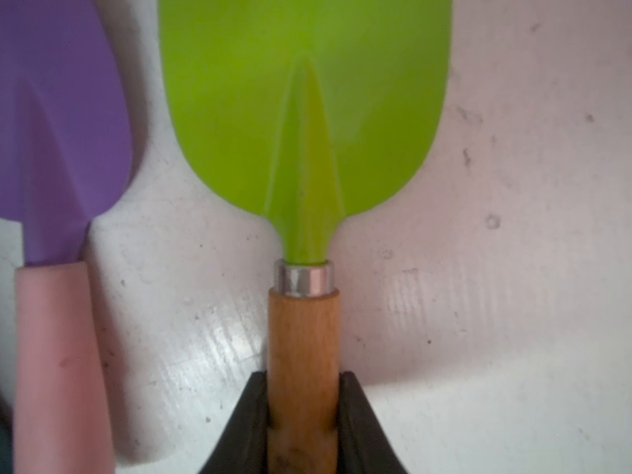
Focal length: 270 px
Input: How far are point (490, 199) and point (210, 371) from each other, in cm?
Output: Just about 11.4 centimeters.
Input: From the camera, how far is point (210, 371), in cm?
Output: Somewhere near 10.1 centimeters.
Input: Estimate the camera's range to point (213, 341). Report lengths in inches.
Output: 3.9 inches or so.
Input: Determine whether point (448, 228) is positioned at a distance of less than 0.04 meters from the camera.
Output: no
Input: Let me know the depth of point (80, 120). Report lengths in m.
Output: 0.075 meters or so.
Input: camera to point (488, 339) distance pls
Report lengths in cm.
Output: 9.8 centimeters.
